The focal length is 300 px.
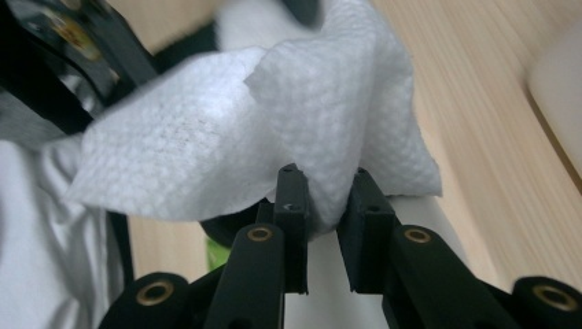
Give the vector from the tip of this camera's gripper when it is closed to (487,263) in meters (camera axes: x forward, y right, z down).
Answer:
(0.100, 0.133, 0.065)

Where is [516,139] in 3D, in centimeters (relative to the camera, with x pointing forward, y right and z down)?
(23.7, 18.1, -2.0)

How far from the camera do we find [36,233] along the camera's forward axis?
266mm

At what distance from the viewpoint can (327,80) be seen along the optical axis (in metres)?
0.078

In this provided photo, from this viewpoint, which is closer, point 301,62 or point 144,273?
point 301,62

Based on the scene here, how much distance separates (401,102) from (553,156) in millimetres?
216

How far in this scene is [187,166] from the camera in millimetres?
94

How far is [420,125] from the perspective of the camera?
24.7 cm

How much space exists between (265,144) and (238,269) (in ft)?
0.160

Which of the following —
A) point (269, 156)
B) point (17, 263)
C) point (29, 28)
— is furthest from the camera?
point (29, 28)

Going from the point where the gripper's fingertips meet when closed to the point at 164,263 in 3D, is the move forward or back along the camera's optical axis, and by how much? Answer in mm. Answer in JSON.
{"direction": "forward", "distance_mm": 115}

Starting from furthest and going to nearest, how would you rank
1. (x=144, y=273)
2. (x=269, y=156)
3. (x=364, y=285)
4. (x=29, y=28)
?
(x=29, y=28) → (x=144, y=273) → (x=269, y=156) → (x=364, y=285)

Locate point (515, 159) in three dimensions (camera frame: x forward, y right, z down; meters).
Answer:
(0.233, 0.177, -0.004)

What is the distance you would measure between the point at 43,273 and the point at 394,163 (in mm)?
303

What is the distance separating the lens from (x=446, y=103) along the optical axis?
251mm

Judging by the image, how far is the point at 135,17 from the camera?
0.985 feet

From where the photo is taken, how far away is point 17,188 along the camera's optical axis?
284mm

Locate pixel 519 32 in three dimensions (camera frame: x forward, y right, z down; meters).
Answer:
(0.266, 0.206, -0.119)

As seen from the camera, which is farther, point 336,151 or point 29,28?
point 29,28

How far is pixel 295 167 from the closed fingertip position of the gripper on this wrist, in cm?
1.8

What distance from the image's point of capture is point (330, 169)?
86mm

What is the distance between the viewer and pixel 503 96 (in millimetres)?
249

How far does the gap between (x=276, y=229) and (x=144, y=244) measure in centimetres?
20.1

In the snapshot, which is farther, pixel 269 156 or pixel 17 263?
pixel 17 263

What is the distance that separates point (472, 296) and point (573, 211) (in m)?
0.245

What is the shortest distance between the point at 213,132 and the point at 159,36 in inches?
9.90

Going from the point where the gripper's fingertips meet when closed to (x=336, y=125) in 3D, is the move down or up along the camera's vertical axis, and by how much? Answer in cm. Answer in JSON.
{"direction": "up", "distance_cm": 1.7}
